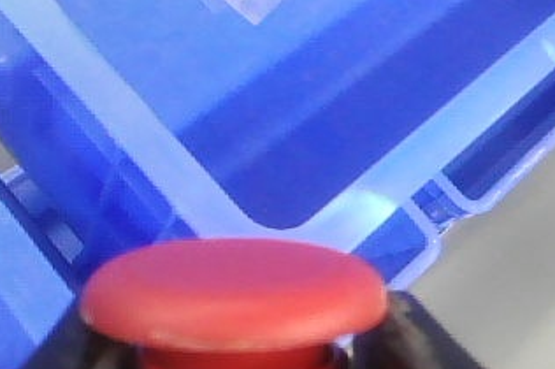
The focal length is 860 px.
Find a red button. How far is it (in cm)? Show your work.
Pixel: (232, 317)
Opposite edges: (83, 317), (382, 317)
Size in pixels = 382 − 83 = 299 px
Actual size ≈ 3.1 cm
Depth = focal length × actual size / size in pixels = 860 × 3.1 / 299 = 8.9 cm
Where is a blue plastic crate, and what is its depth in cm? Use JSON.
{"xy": [287, 4], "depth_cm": 49.6}
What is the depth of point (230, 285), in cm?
8.9
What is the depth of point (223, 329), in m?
0.082
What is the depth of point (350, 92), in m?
0.485
